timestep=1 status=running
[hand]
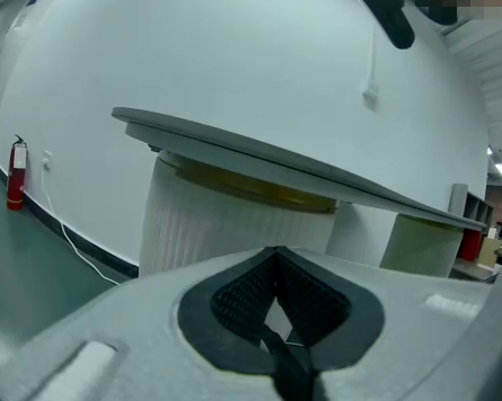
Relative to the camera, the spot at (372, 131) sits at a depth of seven hundred forty millimetres.
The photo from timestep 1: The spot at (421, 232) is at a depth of four hundred seventeen millimetres.
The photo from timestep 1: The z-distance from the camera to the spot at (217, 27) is six hundred twenty-two millimetres.
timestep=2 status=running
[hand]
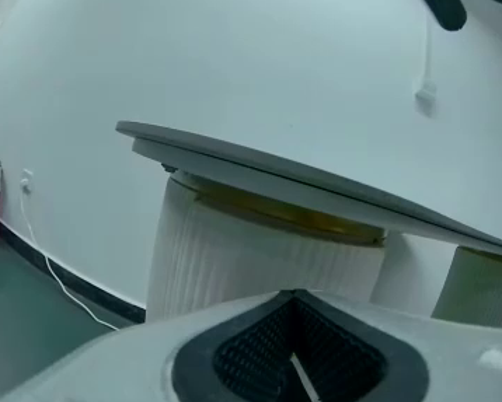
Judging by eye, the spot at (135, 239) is eight hundred thirty-nine millimetres from the camera.
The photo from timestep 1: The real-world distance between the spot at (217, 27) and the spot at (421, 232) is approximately one thousand three hundred seventeen millimetres.
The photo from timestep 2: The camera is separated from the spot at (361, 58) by seven hundred twelve millimetres.
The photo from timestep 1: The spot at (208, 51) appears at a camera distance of six hundred fifty millimetres.
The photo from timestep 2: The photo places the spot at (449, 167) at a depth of seven hundred three millimetres.
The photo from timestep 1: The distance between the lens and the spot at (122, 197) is seven hundred seventy-six millimetres.
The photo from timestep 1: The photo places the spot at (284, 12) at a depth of six hundred millimetres.
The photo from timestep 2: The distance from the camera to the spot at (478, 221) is seven hundred three millimetres.
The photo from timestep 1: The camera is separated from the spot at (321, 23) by six hundred nine millimetres.
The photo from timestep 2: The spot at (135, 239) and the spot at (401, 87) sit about one thousand three hundred four millimetres from each other.
